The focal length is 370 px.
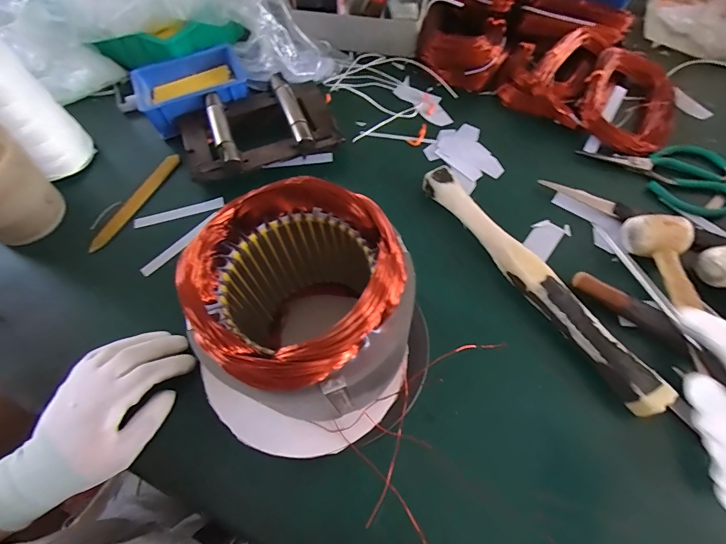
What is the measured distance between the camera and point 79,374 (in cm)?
34.2

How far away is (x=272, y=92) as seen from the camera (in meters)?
0.523

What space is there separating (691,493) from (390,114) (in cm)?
52.3

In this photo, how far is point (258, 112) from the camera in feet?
1.737

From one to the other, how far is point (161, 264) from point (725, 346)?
51.4 centimetres

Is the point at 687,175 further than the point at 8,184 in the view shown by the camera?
Yes

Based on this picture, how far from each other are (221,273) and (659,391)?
0.378m

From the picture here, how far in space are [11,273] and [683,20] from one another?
100.9 cm

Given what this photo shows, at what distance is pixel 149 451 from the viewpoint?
348 mm

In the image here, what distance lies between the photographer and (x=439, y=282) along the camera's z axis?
424 mm

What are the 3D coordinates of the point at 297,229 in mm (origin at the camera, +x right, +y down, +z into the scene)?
(-52, -34, 295)

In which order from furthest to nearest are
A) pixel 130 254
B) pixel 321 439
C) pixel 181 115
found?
pixel 181 115 → pixel 130 254 → pixel 321 439

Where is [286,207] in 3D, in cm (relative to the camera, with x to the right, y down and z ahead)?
(-5.7, -4.8, 27.8)

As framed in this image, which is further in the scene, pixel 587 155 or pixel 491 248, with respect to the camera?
pixel 587 155

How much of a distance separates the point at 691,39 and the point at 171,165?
32.41 inches

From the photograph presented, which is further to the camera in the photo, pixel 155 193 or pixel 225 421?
pixel 155 193

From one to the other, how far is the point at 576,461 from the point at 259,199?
0.342 m

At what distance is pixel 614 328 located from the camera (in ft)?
1.274

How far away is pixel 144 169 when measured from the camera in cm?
55.9

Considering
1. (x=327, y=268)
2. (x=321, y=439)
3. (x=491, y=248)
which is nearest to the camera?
(x=321, y=439)

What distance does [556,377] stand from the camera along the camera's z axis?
0.359 meters

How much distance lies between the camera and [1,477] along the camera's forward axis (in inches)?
12.56

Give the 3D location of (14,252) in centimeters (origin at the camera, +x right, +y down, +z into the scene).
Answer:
(-43.6, -2.5, 46.5)
